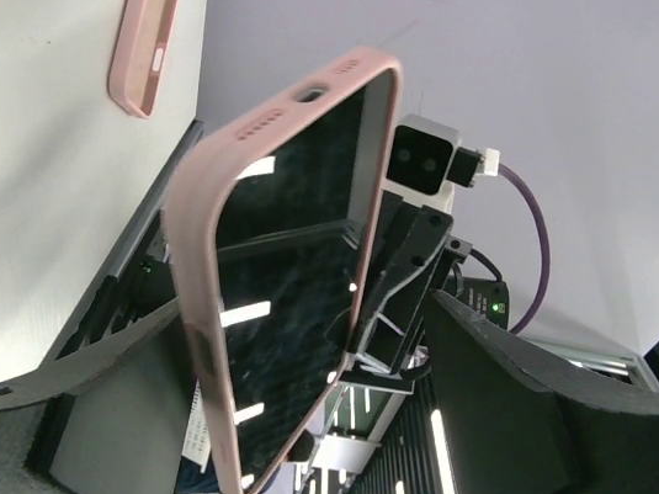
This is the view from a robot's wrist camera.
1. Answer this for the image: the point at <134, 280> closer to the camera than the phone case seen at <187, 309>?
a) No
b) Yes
a
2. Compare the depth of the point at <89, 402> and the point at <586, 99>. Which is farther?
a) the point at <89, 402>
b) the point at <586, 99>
b
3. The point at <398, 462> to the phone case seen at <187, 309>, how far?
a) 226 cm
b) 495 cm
b
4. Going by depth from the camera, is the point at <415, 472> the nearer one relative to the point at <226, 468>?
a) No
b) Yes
a
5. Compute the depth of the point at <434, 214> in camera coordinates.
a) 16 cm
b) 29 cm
b
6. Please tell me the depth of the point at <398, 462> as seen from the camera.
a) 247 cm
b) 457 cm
b
